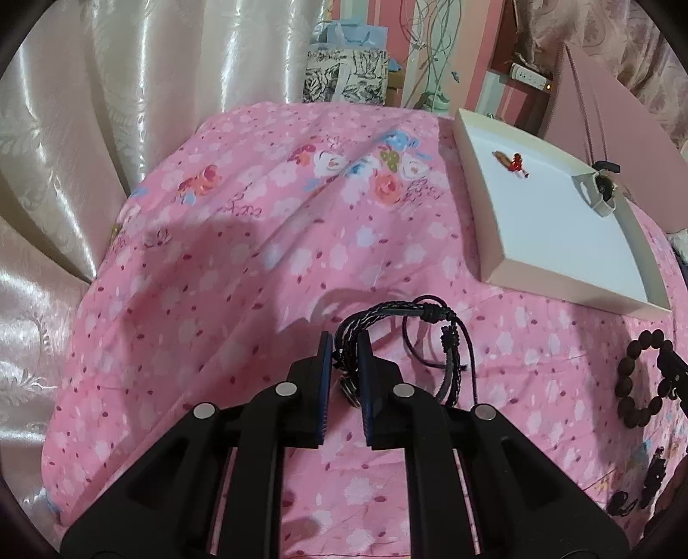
[request] Tell me the distance between the camera and the spot at (169, 378).
[reply] 12.6 cm.
[request] Tell me the distance between the camera and the spot at (280, 154).
[reply] 22.7 cm.
[request] Tell me the distance between the camera and the spot at (556, 160).
[reply] 26.8 cm.
[request] Tell me the distance between the camera and the spot at (260, 166).
[reply] 21.6 cm.
[request] Tell me the distance between the camera and the spot at (250, 380).
[reply] 12.2 cm.
[request] Tell me the distance between the camera and the spot at (302, 450).
[reply] 11.2 cm.
